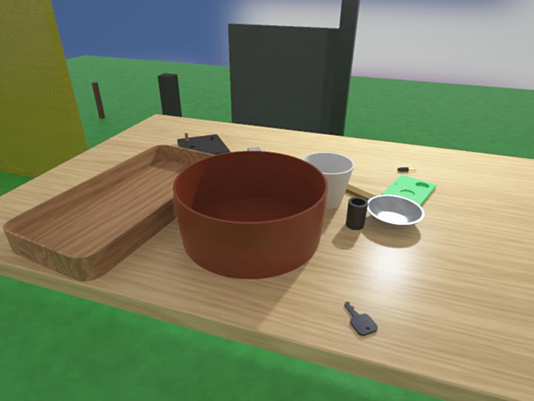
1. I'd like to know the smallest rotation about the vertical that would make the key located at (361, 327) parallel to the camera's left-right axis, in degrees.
68
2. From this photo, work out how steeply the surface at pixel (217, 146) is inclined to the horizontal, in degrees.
0
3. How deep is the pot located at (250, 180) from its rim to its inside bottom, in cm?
9.1
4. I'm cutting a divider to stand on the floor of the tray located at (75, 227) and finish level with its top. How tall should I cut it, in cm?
3.7
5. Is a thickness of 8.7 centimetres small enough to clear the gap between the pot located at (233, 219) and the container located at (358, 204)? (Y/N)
N
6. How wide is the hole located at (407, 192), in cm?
2.6
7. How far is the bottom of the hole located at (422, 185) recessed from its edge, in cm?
0.6
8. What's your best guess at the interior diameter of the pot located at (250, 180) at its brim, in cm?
22.0
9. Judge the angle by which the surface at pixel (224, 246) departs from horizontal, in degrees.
89
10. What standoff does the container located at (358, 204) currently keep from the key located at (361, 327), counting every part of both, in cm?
16.5
